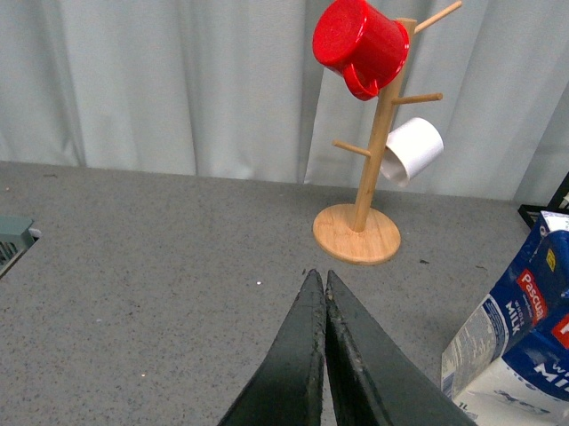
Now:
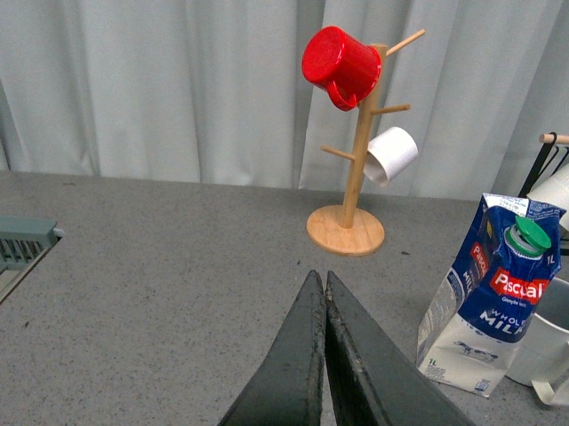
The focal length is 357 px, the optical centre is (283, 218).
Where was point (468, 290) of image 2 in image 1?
[515, 328]
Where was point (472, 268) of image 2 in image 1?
[519, 300]
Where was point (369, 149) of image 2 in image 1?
[387, 144]
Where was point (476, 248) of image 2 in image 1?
[526, 277]
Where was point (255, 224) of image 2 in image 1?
[256, 225]
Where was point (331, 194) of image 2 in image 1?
[340, 190]
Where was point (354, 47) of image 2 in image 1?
[378, 22]
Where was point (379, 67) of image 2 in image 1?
[406, 46]
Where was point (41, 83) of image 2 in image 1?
[14, 62]
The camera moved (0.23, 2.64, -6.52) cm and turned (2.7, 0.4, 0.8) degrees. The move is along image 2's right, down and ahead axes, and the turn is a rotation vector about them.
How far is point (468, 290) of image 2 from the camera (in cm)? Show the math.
In image 1: (515, 328)
Lens distortion: small
Without the rotation = (515, 328) rotated by (-2.7, -0.4, -0.8) degrees = (517, 343)
Disparity in y = 343 - 290 = 53 px
Pixels from centre = 343 - 218 = 125 px
Depth = (focal length * move down - pixels from centre * move ahead) / disparity = (357 * 2.64 - 125 * (-6.52)) / 53 = (942.48 - (-815)) / 53 = 1757.48 / 53 = 33.2 cm
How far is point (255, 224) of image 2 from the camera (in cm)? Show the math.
In image 1: (256, 225)
Lens distortion: small
Without the rotation = (256, 225) rotated by (-2.7, -0.4, -0.8) degrees = (254, 242)
Disparity in y = 242 - 224 = 18 px
Pixels from centre = 242 - 218 = 24 px
Depth = (focal length * move down - pixels from centre * move ahead) / disparity = (357 * 2.64 - 24 * (-6.52)) / 18 = (942.48 - (-156.48)) / 18 = 1098.96 / 18 = 61.1 cm
